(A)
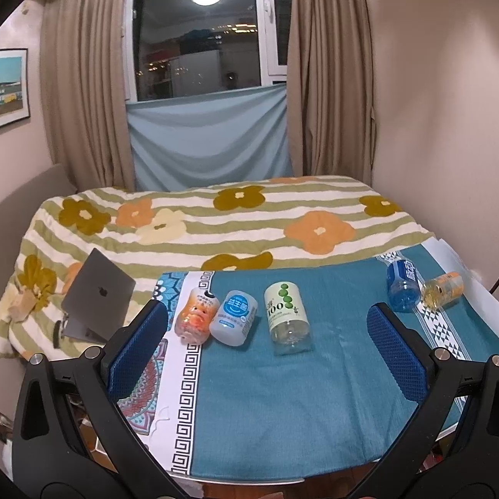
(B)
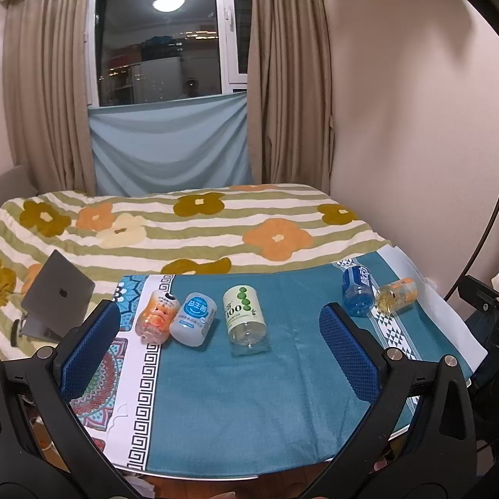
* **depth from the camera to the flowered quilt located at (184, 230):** 1.034 m.
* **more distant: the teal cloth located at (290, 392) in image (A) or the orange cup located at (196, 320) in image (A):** The orange cup.
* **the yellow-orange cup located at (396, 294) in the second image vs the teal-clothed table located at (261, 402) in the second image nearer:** The teal-clothed table.
